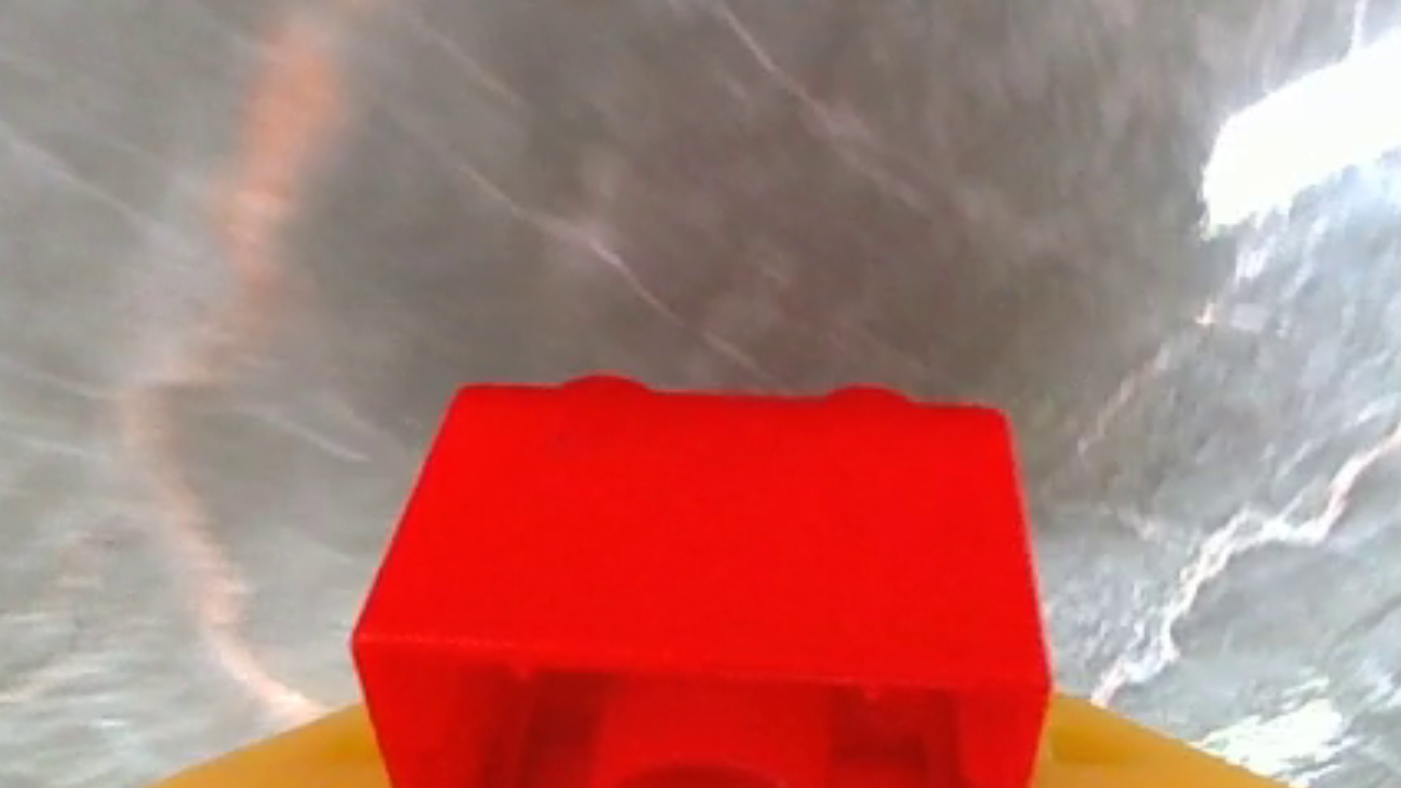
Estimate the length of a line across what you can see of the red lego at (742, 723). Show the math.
True size ≈ 3.1 cm
Opposite edges: (374, 723), (1040, 723)
Size in pixels = 1040 - 374 = 666 px
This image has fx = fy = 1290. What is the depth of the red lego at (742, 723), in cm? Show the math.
Distance = focal length · true size / size in pixels = 1290 · 3.1 / 666 = 6.0 cm
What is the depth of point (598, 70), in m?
0.095
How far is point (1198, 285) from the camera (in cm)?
9.6
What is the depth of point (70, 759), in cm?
13.4
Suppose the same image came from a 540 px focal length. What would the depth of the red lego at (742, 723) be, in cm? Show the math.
Distance = focal length · true size / size in pixels = 540 · 3.1 / 666 = 2.5 cm
